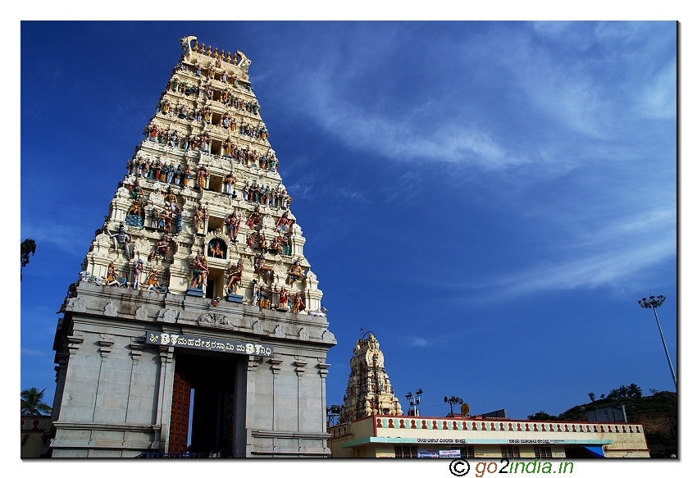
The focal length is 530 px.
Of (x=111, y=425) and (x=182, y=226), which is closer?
(x=111, y=425)

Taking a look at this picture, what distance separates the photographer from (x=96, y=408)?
20344 millimetres

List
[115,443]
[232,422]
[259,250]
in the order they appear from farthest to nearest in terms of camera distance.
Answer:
1. [259,250]
2. [232,422]
3. [115,443]

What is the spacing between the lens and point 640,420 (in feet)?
179

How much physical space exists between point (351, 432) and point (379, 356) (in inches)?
1017

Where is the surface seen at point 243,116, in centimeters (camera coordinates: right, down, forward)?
(-684, -793, 3419)

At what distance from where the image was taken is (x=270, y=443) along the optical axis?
22562mm

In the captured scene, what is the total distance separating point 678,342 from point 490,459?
21.9 feet

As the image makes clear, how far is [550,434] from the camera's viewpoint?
29047mm

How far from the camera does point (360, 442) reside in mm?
26031

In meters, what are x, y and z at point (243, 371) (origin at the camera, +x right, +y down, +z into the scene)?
(-4.73, 6.01, 23.83)

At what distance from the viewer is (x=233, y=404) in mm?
24250

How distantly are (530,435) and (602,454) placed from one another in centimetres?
545

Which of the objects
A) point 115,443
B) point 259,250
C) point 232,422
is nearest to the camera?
point 115,443

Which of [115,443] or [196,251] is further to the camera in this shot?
[196,251]

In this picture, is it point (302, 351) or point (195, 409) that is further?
point (195, 409)

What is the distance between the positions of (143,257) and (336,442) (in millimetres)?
14872

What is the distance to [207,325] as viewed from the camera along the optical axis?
2330 cm

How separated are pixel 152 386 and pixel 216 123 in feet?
60.2

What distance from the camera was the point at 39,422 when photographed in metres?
21.6

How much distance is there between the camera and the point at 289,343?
990 inches

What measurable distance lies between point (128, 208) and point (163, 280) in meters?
4.26

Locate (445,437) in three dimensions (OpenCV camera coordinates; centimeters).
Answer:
(494, 1009, 2680)
